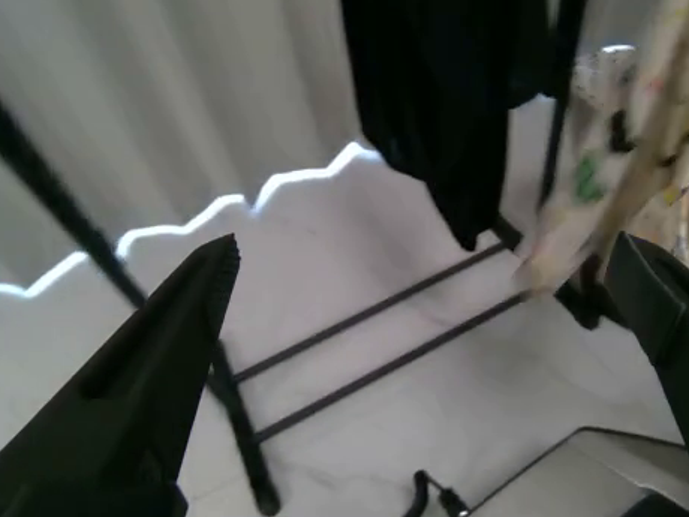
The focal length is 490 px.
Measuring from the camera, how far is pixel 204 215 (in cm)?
134.1

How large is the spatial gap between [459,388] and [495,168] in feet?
1.609

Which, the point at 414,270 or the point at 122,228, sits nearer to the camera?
the point at 414,270

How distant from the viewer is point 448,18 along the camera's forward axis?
1.520 feet

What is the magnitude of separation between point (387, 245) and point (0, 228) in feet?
2.964

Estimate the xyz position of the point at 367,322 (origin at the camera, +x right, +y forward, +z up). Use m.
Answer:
(0.052, 1.035, -0.139)

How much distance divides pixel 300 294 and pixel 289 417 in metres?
0.293

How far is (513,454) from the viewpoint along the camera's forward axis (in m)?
0.812

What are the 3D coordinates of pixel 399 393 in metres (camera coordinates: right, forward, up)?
(0.106, 0.917, -0.258)

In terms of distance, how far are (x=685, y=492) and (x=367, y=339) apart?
60.6cm

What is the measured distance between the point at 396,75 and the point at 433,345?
0.577 metres

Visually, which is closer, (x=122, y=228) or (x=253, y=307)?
(x=253, y=307)

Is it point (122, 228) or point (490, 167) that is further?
point (122, 228)

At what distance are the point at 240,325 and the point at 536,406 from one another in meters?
0.630

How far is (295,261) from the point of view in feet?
3.889

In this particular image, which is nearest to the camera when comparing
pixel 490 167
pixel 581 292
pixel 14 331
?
pixel 490 167

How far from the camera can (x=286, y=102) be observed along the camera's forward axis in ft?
4.286

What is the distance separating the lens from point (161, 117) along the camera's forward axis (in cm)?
117.3

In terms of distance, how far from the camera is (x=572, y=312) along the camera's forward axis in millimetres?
971

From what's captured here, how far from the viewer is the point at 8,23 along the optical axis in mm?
914

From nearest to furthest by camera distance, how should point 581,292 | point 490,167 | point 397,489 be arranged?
point 490,167 → point 397,489 → point 581,292

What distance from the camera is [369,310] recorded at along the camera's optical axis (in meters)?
1.052

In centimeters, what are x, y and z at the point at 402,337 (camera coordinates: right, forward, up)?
(12.1, 99.7, -16.6)
